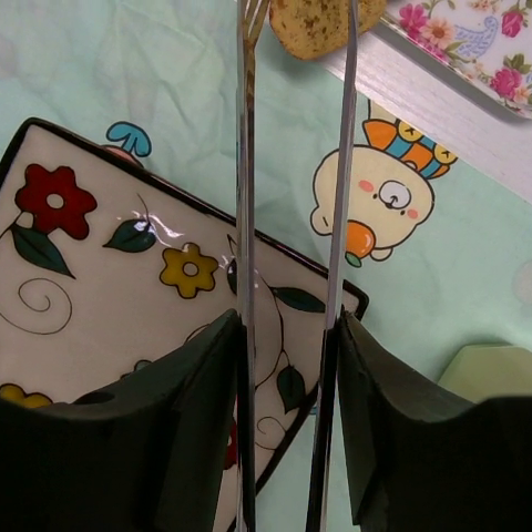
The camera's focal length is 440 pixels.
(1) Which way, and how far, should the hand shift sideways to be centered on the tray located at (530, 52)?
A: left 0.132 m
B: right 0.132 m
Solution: B
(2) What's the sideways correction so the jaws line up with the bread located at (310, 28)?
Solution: right 0.007 m
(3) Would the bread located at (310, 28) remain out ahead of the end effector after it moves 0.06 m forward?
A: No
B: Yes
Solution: B
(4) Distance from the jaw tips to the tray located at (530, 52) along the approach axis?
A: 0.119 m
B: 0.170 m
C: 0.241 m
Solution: B
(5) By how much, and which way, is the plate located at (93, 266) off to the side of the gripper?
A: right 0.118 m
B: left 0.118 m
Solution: B
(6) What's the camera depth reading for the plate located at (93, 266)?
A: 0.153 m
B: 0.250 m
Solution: B
